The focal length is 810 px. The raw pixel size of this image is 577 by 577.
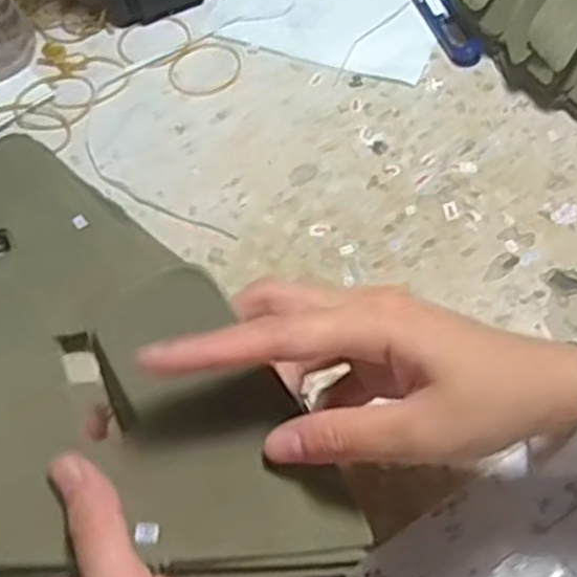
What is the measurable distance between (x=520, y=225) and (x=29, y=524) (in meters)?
0.28

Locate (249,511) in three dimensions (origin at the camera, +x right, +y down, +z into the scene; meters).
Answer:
(-0.013, 0.079, 0.298)

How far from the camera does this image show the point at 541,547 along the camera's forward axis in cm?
35.5

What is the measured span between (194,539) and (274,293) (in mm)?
91

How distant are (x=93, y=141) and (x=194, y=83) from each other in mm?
70

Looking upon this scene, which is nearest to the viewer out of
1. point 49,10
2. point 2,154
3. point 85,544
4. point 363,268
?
point 85,544

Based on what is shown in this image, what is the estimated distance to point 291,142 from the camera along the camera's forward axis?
0.48m

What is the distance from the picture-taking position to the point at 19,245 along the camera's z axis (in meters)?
0.46

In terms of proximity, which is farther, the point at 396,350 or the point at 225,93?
the point at 225,93

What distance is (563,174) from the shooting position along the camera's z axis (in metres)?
0.45

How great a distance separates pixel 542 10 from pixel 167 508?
0.33m

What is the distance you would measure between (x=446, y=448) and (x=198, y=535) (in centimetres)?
9.3

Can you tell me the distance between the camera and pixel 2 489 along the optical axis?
30.1 centimetres

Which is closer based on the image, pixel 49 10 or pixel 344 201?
pixel 344 201

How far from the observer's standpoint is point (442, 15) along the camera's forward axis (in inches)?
20.03

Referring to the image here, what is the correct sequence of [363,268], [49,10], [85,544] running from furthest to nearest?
[49,10] → [363,268] → [85,544]

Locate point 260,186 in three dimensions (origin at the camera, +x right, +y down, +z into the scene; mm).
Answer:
(-15, -58, 471)

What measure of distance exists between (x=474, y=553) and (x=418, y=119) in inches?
9.83

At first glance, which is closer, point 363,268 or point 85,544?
point 85,544

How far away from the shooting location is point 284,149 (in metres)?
0.48

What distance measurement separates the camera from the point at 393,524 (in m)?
0.37

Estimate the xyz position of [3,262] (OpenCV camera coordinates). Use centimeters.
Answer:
(-14.6, -1.4, 45.2)

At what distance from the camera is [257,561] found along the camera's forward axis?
29.8 centimetres
